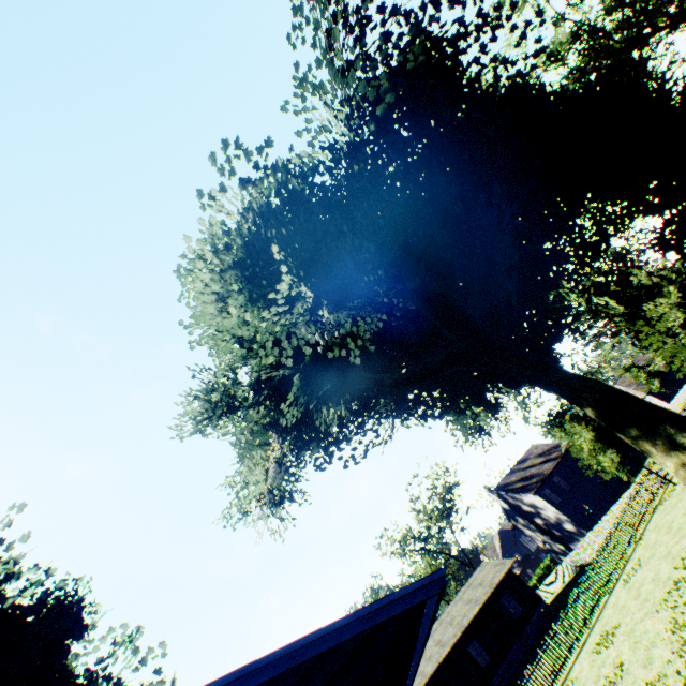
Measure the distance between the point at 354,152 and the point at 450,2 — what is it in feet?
19.8

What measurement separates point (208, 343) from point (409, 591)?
2434cm

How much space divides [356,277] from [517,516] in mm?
46945

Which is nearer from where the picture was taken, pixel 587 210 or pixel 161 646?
pixel 161 646

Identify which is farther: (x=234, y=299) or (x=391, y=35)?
(x=234, y=299)

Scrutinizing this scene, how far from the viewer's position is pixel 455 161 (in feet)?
56.7

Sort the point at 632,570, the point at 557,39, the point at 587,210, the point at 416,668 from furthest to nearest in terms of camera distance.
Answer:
1. the point at 557,39
2. the point at 587,210
3. the point at 632,570
4. the point at 416,668

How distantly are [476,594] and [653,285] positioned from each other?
34256 mm

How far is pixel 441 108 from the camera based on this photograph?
50.8 ft

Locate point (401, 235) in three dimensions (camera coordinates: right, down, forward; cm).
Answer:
(321, -593, 1888)

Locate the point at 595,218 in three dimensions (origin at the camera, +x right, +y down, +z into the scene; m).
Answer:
(23.55, -11.65, 32.00)

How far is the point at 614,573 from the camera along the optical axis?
65.6 ft

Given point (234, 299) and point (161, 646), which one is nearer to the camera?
point (234, 299)

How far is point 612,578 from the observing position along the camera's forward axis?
20.4 m

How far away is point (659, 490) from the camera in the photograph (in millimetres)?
23297

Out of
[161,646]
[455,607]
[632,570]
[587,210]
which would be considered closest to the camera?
[632,570]

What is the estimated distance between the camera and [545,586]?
39656 mm

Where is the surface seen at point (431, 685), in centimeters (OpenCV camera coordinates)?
(714, 2766, 2770)

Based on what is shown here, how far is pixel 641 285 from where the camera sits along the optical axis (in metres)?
10.7

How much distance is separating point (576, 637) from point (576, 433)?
1117 cm

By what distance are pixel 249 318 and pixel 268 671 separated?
603 inches

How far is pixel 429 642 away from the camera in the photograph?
31938 mm

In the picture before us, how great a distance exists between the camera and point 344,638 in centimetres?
424
